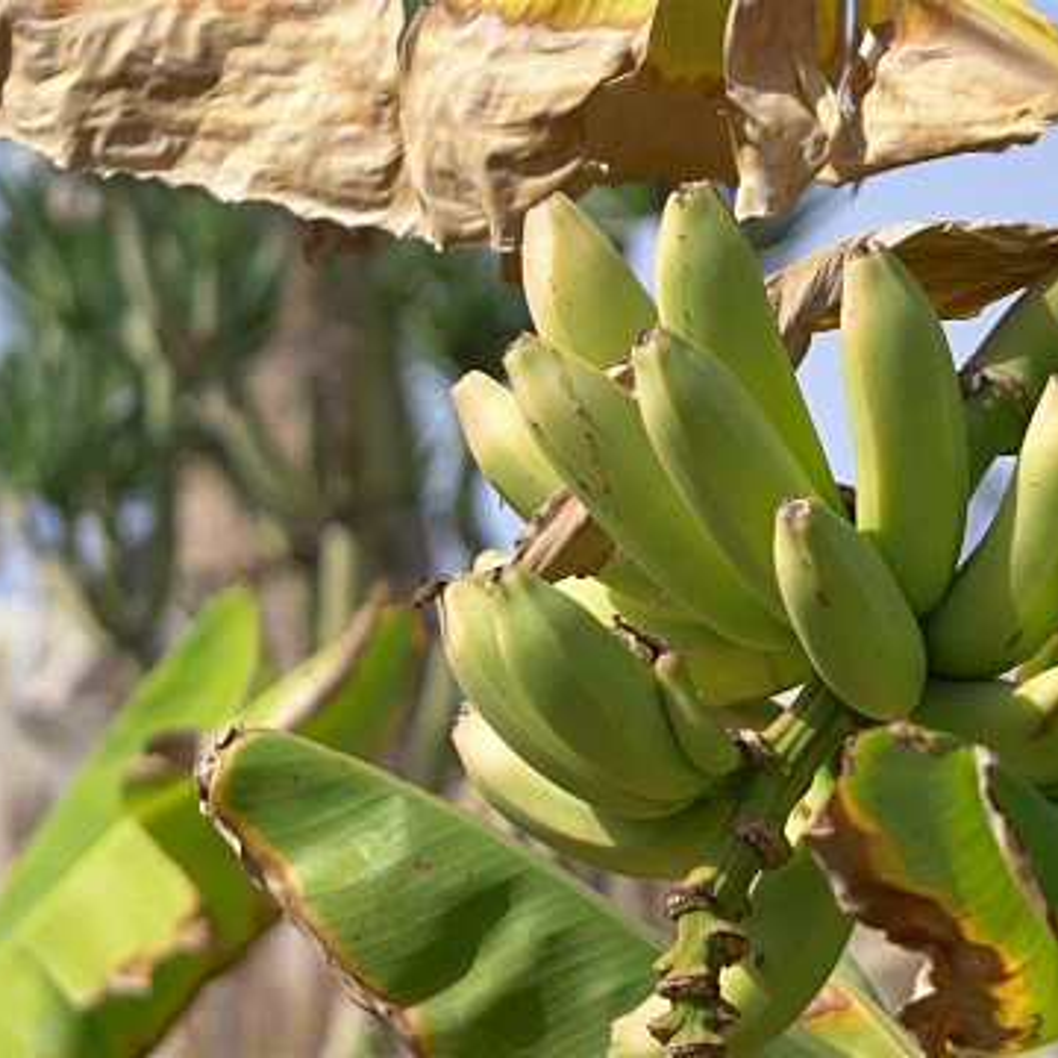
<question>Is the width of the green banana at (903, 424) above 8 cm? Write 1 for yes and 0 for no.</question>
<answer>0</answer>
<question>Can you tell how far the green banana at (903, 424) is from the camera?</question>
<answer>129.5 cm.</answer>
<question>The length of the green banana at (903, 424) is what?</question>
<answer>13.6 cm.</answer>
